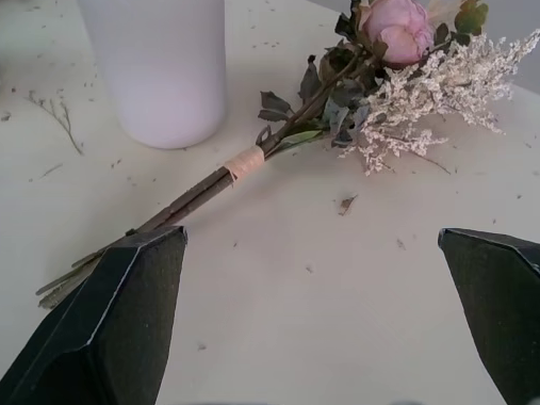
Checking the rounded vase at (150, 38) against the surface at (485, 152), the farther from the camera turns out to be the surface at (485, 152).
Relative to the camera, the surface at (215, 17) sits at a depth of nine inches.
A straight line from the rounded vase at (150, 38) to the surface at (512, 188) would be ten inches long.
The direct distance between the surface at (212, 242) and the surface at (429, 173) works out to six inches.
